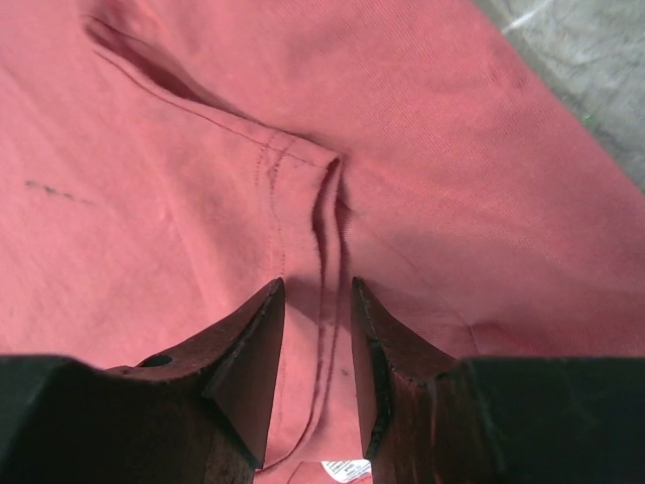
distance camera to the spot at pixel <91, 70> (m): 0.16
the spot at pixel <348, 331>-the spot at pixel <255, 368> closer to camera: spot at pixel <255, 368>
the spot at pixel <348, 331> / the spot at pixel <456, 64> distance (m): 0.10
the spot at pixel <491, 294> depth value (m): 0.13
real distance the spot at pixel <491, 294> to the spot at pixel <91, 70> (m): 0.17
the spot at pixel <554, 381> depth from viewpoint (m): 0.03
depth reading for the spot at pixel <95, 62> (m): 0.15
